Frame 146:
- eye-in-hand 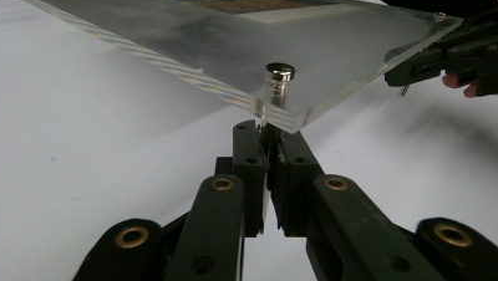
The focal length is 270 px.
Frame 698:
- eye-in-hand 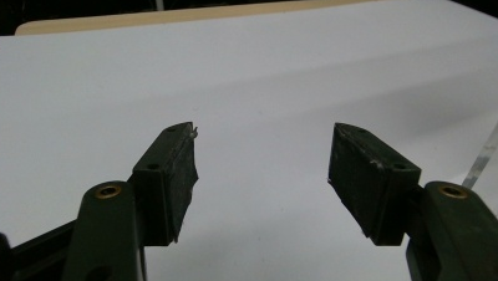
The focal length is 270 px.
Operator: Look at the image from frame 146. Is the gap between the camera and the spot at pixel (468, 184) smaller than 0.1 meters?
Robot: No
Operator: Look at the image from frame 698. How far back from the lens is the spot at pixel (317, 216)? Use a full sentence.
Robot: From the lens, the spot at pixel (317, 216) is about 0.191 meters away.
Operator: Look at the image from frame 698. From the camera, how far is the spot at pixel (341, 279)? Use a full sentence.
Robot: The image puts the spot at pixel (341, 279) at a depth of 0.162 meters.
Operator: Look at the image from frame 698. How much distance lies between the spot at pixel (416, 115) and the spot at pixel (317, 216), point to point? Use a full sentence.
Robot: The segment joining the spot at pixel (416, 115) and the spot at pixel (317, 216) has a length of 0.184 meters.
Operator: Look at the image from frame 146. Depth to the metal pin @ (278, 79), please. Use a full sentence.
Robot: From the lens, the metal pin @ (278, 79) is about 0.084 meters away.
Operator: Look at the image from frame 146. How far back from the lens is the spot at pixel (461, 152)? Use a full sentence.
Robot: The spot at pixel (461, 152) has a depth from the camera of 0.274 meters.
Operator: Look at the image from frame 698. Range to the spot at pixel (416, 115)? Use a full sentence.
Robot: The z-distance from the camera to the spot at pixel (416, 115) is 0.291 meters.
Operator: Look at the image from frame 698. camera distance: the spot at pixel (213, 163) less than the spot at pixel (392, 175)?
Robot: No
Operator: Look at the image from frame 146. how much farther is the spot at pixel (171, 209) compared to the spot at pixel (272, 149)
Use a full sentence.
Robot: The distance from the camera to the spot at pixel (171, 209) exceeds that to the spot at pixel (272, 149) by 0.075 meters.
